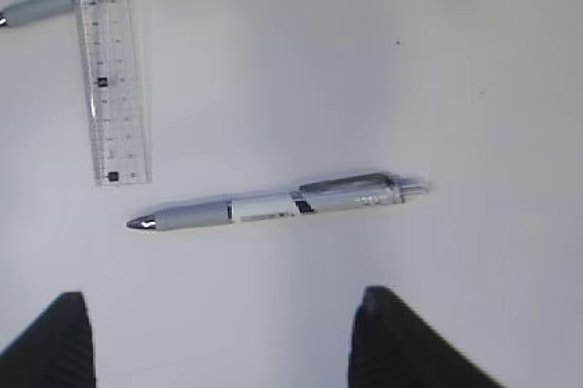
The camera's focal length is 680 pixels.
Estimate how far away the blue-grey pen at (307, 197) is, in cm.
33.9
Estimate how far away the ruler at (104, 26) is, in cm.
37.3
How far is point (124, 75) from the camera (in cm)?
35.2
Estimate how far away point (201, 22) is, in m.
0.347
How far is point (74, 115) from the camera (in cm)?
36.2
